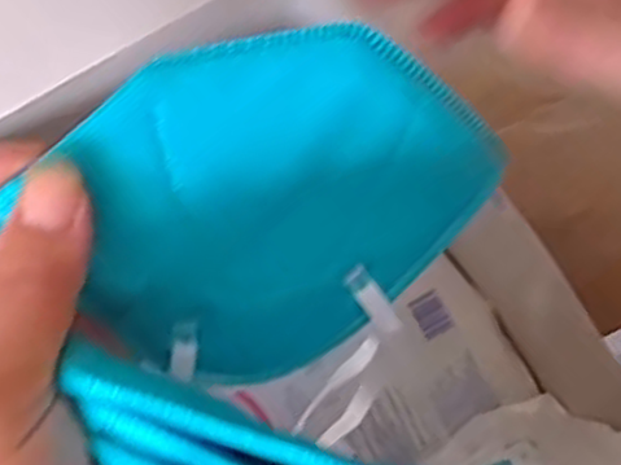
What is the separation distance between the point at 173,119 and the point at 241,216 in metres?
0.04

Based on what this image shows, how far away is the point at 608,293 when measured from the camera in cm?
56.1

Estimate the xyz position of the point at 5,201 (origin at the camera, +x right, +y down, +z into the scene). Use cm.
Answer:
(-7.3, -0.8, 22.3)

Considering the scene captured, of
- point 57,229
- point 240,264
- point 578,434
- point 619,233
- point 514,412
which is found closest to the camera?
point 57,229

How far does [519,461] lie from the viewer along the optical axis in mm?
438

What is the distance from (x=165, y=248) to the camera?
9.74 inches

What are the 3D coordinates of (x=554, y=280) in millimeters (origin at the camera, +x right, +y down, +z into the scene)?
(105, 21, 389)

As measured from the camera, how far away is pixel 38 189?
0.22m

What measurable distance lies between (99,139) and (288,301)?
77 millimetres

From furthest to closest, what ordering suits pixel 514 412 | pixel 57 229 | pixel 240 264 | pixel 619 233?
pixel 619 233 → pixel 514 412 → pixel 240 264 → pixel 57 229

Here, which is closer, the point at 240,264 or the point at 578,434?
the point at 240,264

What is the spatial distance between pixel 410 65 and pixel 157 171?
0.07 m

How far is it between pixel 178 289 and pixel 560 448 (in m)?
0.26

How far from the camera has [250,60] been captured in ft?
0.76

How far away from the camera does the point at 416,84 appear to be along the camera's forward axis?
251mm

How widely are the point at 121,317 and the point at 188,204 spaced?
38mm

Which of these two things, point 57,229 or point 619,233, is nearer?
point 57,229

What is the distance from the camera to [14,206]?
0.725 feet

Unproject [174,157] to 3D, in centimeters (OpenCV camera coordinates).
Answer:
(-3.5, -1.9, 23.5)

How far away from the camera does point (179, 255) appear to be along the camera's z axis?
25.0cm

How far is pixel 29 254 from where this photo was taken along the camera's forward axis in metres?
0.21

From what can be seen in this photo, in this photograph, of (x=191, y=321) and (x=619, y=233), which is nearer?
(x=191, y=321)

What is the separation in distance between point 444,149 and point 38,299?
0.400 ft
